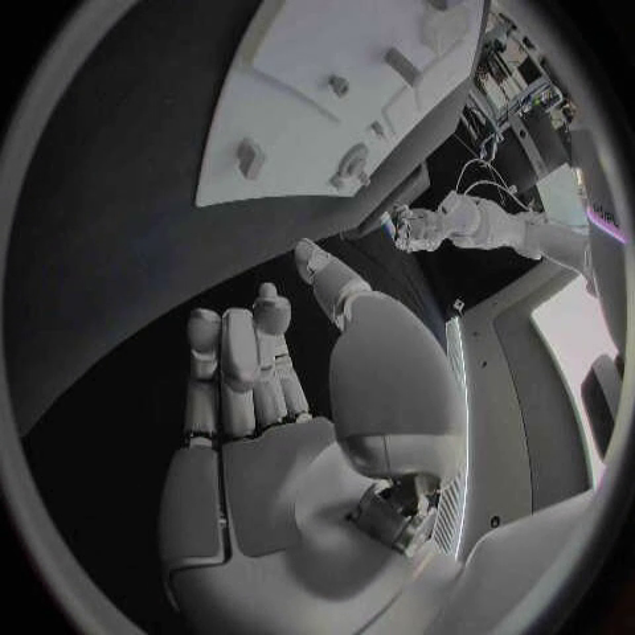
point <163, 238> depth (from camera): 0.136 m
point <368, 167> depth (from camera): 0.340 m
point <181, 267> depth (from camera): 0.197 m
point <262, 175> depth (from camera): 0.174 m
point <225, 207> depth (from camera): 0.178 m
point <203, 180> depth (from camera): 0.121 m
